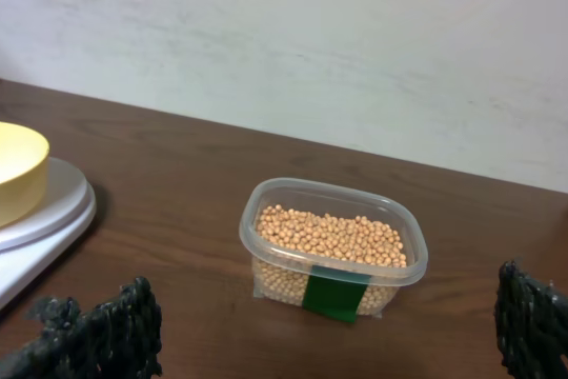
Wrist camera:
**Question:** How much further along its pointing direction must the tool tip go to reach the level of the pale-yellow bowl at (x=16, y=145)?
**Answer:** Approximately 215 millimetres.

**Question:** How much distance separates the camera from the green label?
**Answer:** It's 273 millimetres away.

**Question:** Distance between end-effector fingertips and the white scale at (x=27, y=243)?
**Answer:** The gap is 290 millimetres.

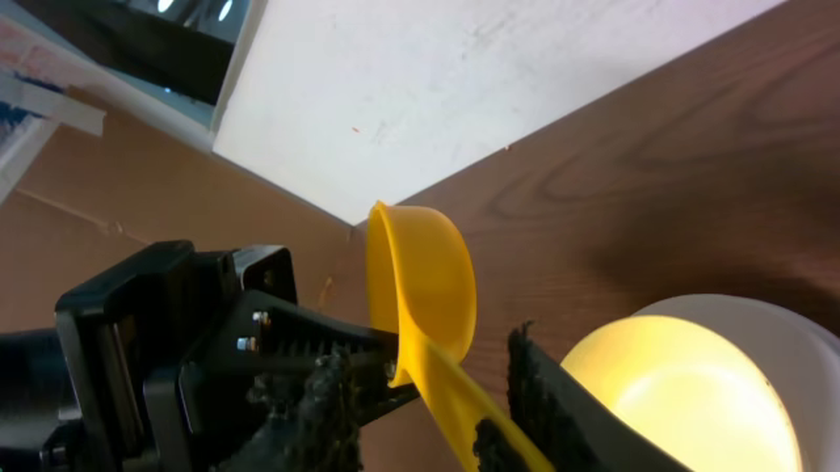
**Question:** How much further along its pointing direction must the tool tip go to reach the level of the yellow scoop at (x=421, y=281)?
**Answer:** Approximately 51 millimetres.

